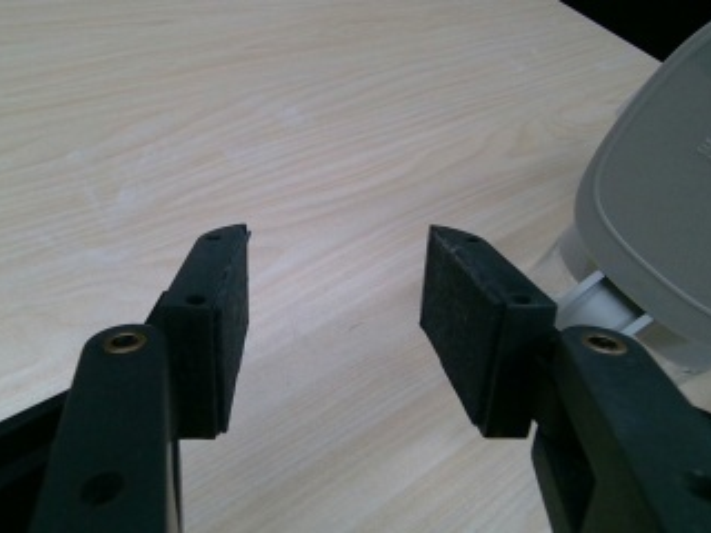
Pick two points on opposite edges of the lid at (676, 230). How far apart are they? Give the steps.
Physical size ≈ 8.1 cm
Endpoints: (676, 49), (676, 332)
Size in pixels = 332 - 49 = 283 px
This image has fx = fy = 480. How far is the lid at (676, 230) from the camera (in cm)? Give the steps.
Distance from the camera = focal length × physical size / size in pixels = 480 × 8.1 / 283 = 13.7 cm
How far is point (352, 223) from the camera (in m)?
0.283
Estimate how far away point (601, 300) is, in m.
0.159
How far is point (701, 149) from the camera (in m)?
0.125
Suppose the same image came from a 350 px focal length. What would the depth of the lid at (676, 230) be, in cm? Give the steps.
Distance from the camera = focal length × physical size / size in pixels = 350 × 8.1 / 283 = 10.0 cm
